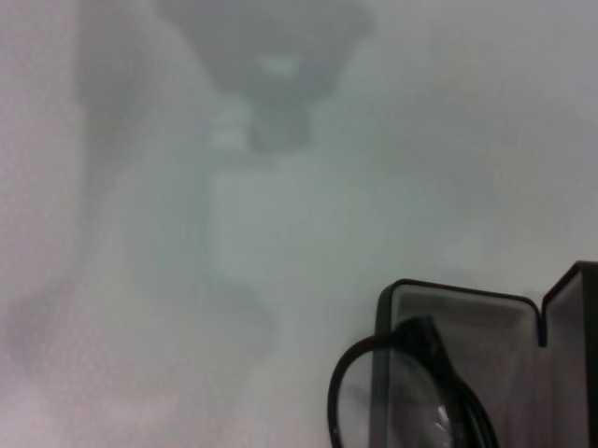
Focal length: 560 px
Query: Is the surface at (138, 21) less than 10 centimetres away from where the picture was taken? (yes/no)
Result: no
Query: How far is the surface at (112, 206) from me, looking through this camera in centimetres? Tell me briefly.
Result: Close to 22.9 centimetres.
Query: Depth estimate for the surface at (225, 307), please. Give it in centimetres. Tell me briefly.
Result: I'd say 23.0 centimetres.
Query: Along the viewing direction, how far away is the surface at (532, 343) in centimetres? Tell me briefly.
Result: About 24.2 centimetres from the camera.
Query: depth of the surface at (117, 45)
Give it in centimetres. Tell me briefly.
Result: Its depth is about 24.5 centimetres.
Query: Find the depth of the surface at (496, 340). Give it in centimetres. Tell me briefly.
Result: About 24.1 centimetres.
